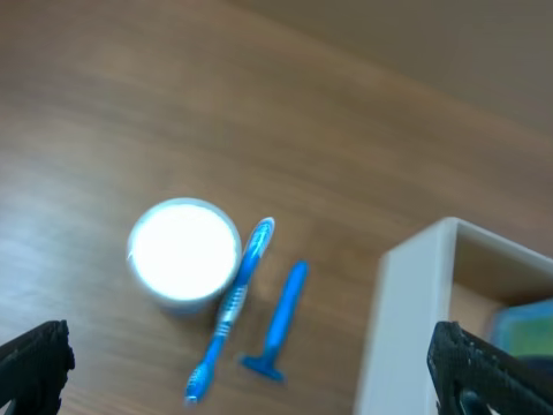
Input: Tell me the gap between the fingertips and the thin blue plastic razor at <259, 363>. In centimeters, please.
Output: roughly 25.7cm
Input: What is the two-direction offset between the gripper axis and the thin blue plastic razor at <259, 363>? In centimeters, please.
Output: 0.7cm to the right, 19.7cm down
